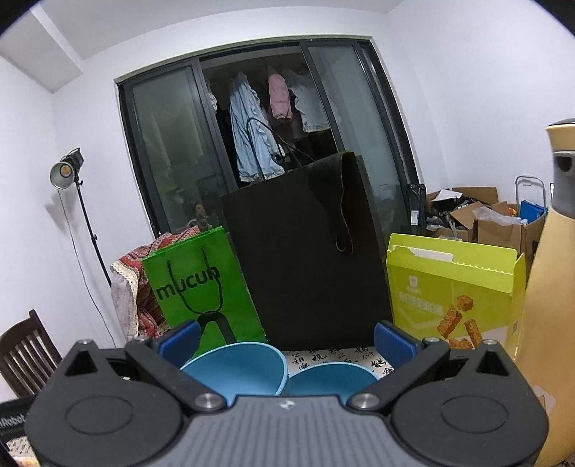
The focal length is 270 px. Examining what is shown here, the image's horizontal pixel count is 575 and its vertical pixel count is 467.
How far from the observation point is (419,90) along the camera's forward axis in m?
2.094

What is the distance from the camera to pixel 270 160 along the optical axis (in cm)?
245.9

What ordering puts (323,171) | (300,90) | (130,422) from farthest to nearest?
1. (300,90)
2. (323,171)
3. (130,422)

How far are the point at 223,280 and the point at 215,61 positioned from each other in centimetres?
219.2

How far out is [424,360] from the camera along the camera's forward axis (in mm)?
72

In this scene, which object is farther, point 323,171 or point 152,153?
point 152,153

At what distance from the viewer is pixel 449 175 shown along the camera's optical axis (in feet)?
7.592

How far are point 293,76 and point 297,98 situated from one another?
26.4 cm

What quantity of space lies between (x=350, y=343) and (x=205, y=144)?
1.869m

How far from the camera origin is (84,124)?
4.549ft

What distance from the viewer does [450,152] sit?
2.185 m

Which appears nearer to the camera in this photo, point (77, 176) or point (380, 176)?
point (77, 176)

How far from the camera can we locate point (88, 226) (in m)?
1.363

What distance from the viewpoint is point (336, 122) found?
2.063 m

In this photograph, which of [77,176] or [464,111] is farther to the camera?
[464,111]

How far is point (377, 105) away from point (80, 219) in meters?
2.660

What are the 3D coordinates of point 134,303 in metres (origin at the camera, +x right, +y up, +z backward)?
(-0.555, -0.158, -0.841)

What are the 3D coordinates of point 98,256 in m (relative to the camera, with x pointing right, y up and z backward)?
(-1.238, 0.018, -1.424)

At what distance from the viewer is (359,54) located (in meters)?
1.970

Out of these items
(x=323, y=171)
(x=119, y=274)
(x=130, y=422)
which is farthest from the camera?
(x=119, y=274)

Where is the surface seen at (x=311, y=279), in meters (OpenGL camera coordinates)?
(0.038, -0.034, -0.452)

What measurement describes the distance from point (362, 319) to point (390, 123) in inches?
93.88

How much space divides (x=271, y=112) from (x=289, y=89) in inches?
16.24
